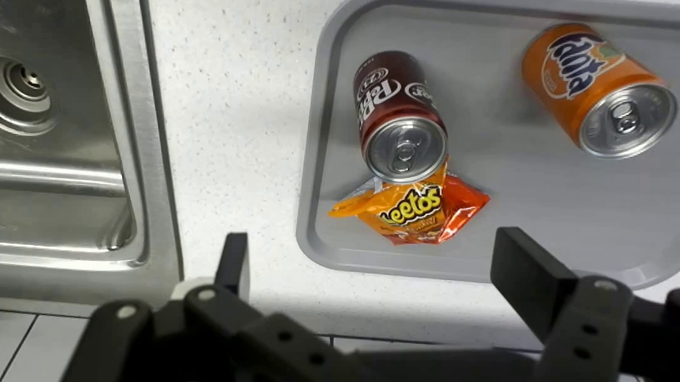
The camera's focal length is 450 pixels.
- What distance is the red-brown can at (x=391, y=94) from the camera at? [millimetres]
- 306 mm.
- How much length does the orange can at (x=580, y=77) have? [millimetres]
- 113 mm.
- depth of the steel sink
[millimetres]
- 605 mm.
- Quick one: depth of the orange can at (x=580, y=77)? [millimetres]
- 291 mm.
